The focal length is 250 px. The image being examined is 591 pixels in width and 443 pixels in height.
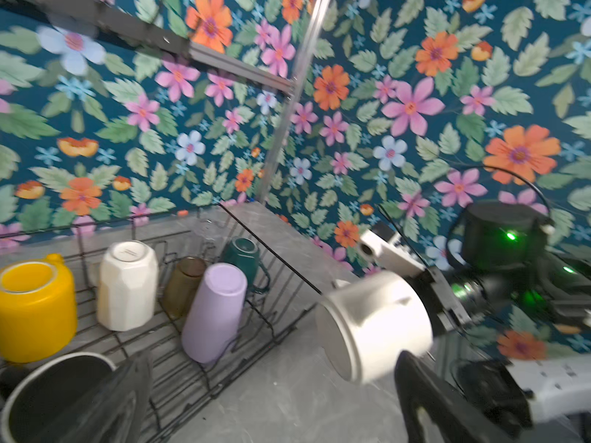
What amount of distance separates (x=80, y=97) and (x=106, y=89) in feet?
0.154

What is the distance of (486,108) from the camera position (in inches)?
24.26

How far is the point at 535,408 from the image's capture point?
0.361 meters

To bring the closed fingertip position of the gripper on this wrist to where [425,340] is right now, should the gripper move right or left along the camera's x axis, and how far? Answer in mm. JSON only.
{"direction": "right", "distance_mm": 126}

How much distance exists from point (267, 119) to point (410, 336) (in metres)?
0.774

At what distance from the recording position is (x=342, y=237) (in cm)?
87.3

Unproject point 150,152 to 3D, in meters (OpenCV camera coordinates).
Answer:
(-0.353, -0.157, 0.572)

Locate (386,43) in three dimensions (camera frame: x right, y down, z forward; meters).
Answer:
(0.243, -0.452, 0.699)

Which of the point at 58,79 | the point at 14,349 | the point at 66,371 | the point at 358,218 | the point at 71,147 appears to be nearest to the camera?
the point at 66,371

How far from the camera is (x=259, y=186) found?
0.986 meters

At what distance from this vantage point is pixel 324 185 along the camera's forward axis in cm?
87.3

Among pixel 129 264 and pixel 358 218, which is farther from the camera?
pixel 358 218

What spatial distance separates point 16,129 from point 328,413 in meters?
0.679

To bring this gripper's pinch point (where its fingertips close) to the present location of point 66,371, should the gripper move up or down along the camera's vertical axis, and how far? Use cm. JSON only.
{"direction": "down", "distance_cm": 8.1}

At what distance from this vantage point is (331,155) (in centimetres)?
84.1

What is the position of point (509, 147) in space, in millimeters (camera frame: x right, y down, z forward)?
(480, -157, 607)

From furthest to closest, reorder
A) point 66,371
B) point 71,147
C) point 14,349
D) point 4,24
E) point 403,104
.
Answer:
1. point 403,104
2. point 71,147
3. point 4,24
4. point 14,349
5. point 66,371

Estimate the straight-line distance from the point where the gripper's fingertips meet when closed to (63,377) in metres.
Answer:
0.252

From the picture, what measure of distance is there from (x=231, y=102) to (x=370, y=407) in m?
0.742

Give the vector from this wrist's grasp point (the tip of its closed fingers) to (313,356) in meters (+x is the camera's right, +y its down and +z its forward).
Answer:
(0.040, 0.194, 0.392)

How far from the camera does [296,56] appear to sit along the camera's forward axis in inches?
31.47

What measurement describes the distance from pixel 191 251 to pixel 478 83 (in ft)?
2.425

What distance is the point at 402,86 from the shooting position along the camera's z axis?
69.7 centimetres

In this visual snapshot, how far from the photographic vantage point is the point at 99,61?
0.419 meters

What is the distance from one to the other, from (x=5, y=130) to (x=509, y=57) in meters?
0.975

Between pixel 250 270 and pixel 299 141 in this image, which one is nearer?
pixel 250 270

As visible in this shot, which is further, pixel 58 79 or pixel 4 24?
pixel 58 79
